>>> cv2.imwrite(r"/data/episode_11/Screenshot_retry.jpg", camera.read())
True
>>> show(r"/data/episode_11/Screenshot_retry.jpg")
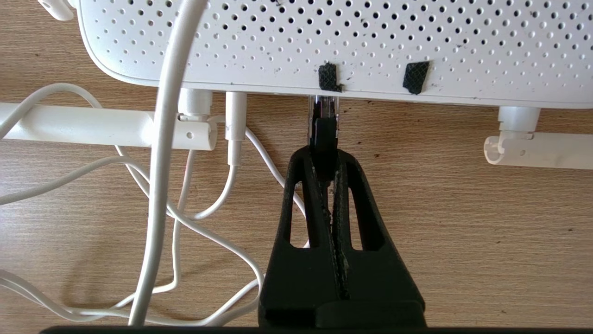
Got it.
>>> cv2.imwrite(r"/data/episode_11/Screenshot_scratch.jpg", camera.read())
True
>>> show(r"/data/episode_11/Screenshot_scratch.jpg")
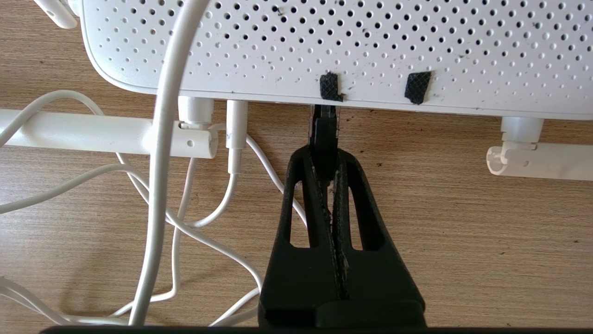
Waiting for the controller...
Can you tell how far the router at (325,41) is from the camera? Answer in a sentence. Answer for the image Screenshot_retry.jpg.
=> The router at (325,41) sits about 0.102 metres away.
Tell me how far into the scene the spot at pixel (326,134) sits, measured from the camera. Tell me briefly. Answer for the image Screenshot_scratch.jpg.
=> Looks like 0.113 metres.
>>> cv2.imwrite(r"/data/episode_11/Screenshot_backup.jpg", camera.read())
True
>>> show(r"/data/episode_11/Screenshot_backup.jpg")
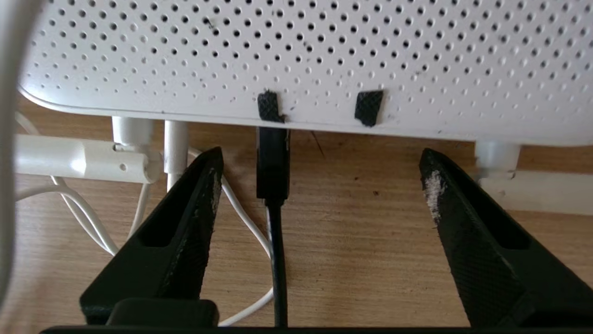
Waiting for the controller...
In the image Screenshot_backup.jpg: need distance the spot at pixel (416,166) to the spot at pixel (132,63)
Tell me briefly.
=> About 0.115 metres apart.
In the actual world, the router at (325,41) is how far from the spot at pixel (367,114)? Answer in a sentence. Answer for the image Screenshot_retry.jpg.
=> It's about 0.051 metres.
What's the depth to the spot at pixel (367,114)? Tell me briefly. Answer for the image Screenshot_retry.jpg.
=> Close to 0.144 metres.
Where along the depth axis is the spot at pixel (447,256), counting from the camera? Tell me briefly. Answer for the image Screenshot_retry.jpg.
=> Estimated at 0.159 metres.
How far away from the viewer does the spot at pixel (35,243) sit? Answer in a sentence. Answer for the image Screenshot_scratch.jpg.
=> The spot at pixel (35,243) sits about 0.160 metres away.
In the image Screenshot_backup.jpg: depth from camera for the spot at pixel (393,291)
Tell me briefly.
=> About 0.143 metres.
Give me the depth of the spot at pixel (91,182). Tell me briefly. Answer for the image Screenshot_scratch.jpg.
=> About 0.151 metres.
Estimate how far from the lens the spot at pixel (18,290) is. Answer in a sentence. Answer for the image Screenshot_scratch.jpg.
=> I'd estimate 0.143 metres.
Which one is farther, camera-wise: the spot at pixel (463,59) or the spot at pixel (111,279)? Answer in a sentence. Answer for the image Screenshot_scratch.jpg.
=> I think the spot at pixel (111,279).
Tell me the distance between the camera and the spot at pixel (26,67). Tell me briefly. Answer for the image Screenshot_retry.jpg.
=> 0.140 metres from the camera.
